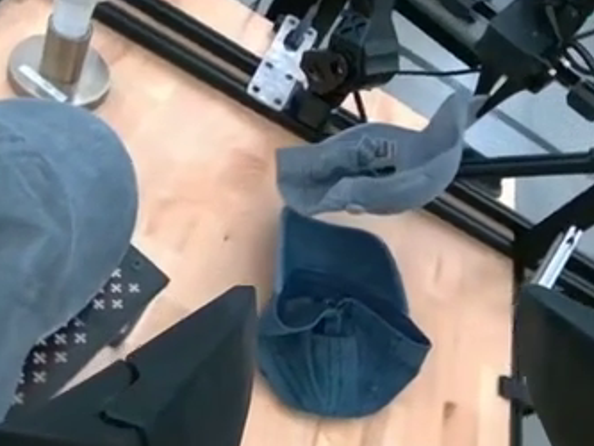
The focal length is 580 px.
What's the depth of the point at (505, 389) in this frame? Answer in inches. 26.8
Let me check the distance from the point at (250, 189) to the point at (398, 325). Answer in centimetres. 22.5
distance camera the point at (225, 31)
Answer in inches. 30.8
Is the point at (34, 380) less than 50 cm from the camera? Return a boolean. True
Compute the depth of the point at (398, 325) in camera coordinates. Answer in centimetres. 60.0
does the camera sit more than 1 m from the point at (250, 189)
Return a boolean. False
